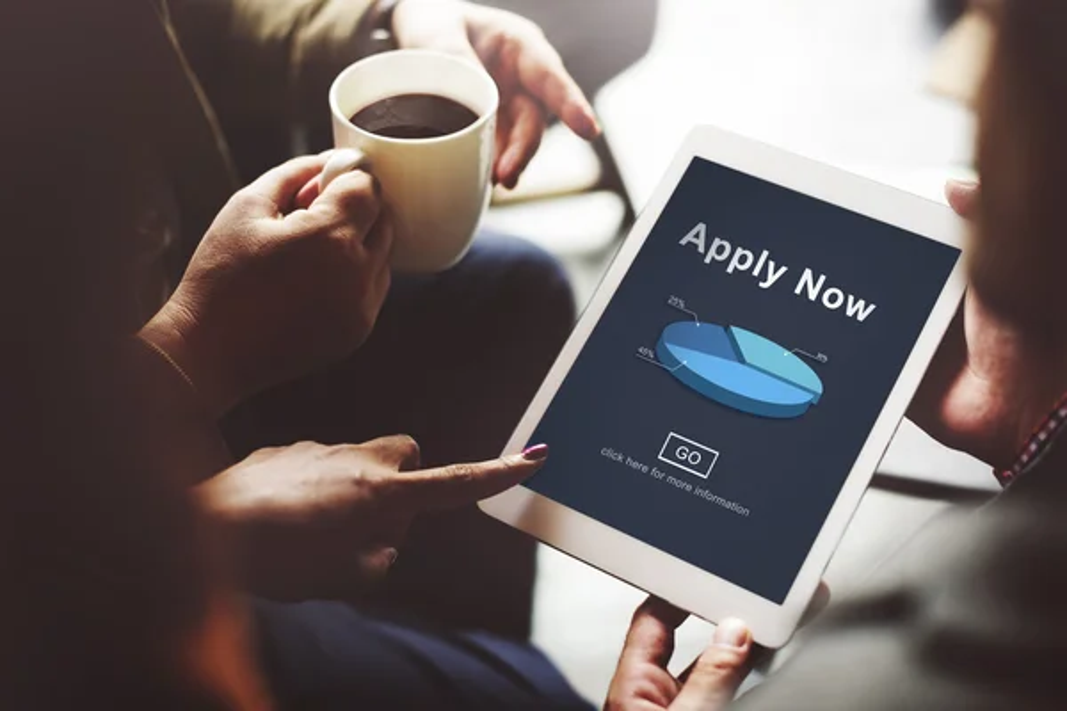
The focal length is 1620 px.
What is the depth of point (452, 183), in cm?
80.3
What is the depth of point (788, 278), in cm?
80.6
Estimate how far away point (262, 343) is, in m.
0.79
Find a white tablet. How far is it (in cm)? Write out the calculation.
Location: (737, 381)
Endpoints: (619, 576), (858, 178)
Apparent size = √((858 − 619)² + (576 − 178)²) = 464 px
Actual size ≈ 22.3 cm
Distance = focal length × actual size ÷ apparent size = 1620 × 22.3 ÷ 464 = 77.9 cm
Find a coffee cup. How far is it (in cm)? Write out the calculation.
Location: (418, 148)
Endpoints: (395, 52), (449, 265)
Apparent size = √((449 − 395)² + (265 − 52)²) = 220 px
Actual size ≈ 11.2 cm
Distance = focal length × actual size ÷ apparent size = 1620 × 11.2 ÷ 220 = 82.5 cm
